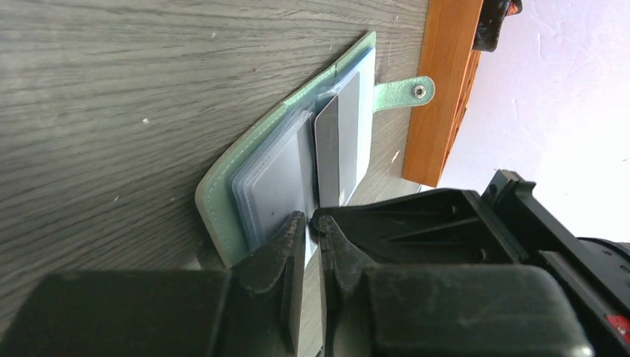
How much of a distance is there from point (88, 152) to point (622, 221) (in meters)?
0.76

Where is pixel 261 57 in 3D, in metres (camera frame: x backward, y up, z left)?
(-0.116, 0.044, 0.019)

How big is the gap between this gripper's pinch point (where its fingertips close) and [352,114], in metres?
0.07

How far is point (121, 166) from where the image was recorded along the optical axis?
80mm

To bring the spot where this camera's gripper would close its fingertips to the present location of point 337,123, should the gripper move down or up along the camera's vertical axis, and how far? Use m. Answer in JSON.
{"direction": "up", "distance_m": 0.047}

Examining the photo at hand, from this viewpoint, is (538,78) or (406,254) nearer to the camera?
(406,254)

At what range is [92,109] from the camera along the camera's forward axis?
7.0 cm

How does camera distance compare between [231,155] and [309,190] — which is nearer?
[231,155]

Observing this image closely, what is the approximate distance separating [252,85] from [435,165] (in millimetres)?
345

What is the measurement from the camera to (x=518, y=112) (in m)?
0.57

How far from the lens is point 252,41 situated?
0.358 ft

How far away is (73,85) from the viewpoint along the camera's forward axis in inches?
2.58

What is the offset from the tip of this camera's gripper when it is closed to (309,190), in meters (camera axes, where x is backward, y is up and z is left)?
(-0.006, 0.013, 0.000)

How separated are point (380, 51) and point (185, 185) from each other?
0.589 feet

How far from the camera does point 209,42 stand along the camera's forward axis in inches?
3.67

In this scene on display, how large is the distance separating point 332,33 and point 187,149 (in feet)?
0.33

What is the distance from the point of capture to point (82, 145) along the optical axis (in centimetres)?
7.0

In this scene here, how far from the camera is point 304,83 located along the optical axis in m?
0.15

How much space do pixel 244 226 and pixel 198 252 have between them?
1.9 centimetres

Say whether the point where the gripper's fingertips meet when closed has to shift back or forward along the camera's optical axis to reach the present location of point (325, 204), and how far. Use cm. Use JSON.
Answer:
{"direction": "forward", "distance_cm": 2.7}

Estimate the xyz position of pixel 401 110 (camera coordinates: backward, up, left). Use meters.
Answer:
(-0.339, 0.074, -0.092)

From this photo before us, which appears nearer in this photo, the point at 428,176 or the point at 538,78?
the point at 428,176

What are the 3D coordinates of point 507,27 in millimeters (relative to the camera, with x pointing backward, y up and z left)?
(-526, 254, -319)

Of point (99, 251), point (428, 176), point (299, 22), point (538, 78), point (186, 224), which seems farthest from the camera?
point (538, 78)

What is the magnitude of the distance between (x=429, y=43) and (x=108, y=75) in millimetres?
336

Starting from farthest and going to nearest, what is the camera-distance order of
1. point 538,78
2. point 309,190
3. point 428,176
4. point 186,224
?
1. point 538,78
2. point 428,176
3. point 309,190
4. point 186,224

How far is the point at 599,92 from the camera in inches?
19.80
